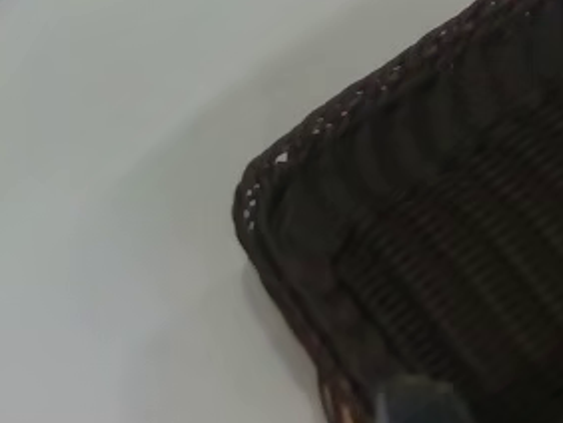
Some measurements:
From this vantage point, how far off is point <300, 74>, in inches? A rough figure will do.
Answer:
29 in
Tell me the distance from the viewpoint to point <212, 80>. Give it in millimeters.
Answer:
731 mm
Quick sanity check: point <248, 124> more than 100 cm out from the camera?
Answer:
No
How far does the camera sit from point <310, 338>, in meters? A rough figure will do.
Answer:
0.54 m
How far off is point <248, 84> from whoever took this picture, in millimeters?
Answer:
728 mm
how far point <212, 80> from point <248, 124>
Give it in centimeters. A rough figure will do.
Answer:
4 cm
